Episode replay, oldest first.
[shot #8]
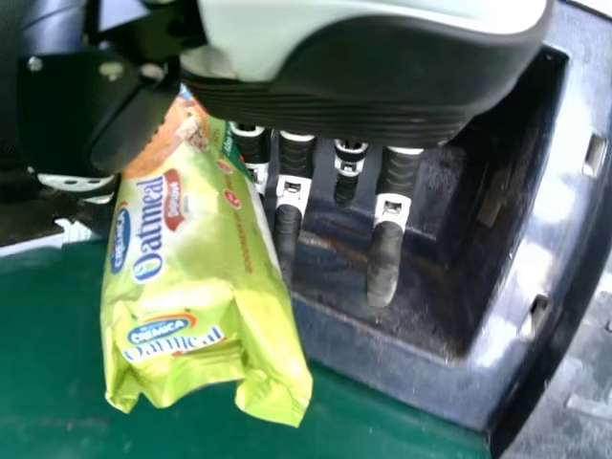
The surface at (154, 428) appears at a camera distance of 13 centimetres.
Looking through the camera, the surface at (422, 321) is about 22 centimetres away.
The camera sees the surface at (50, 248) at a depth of 23 centimetres.
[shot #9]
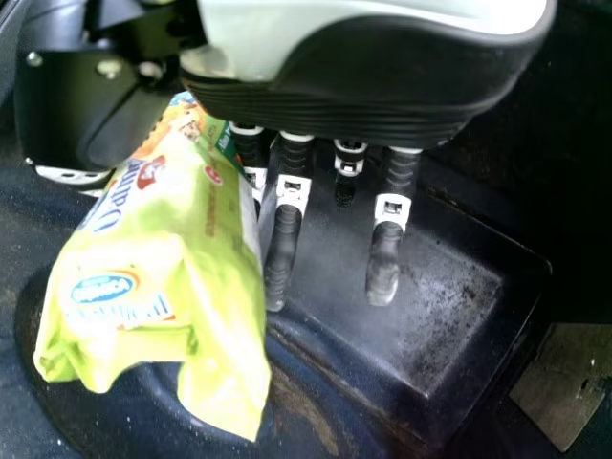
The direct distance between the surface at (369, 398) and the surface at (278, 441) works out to 12 centimetres.
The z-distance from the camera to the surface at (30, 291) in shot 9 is 12 centimetres.
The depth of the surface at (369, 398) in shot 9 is 25 centimetres.
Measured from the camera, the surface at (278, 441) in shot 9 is 15 centimetres away.
